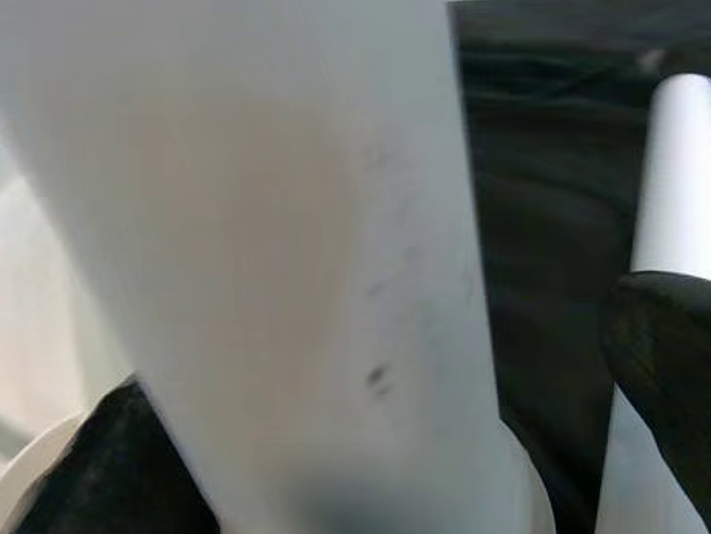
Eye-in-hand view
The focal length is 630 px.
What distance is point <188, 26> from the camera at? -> Around 0.053 metres.
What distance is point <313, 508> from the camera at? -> Around 0.063 metres.
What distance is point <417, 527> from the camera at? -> Around 0.065 metres.
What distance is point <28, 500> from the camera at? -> Around 0.062 metres.
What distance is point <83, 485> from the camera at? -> Around 0.062 metres.
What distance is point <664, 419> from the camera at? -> Around 0.078 metres.
